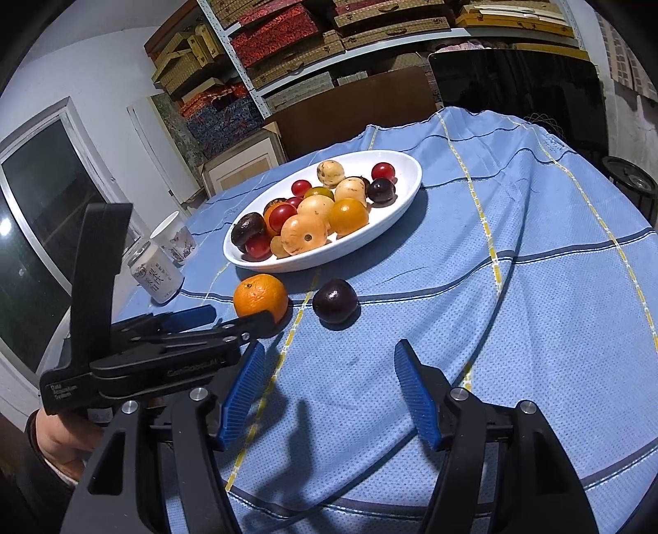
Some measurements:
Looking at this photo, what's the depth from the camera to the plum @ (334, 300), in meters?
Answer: 0.173 m
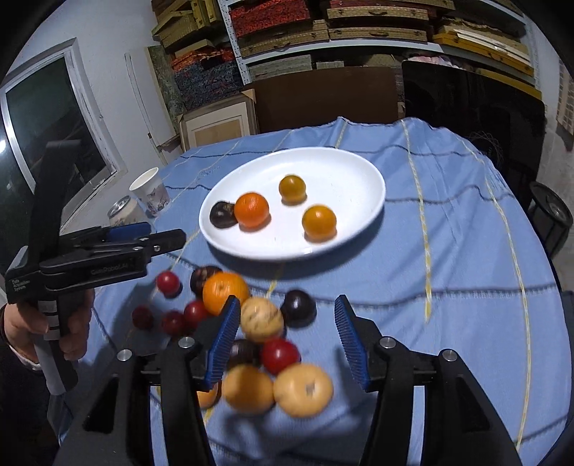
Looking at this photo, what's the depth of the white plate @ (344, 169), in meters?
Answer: 0.326 m
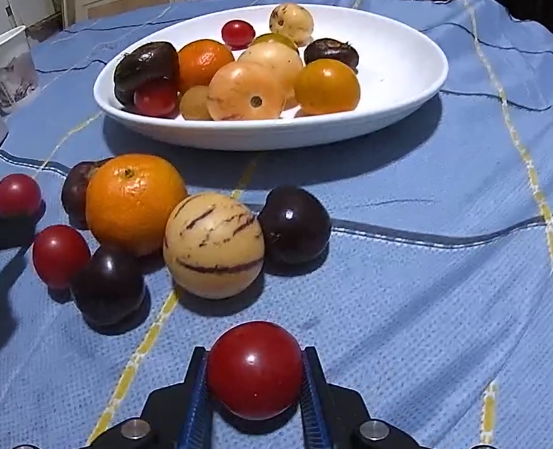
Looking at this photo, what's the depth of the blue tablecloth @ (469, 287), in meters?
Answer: 0.132 m
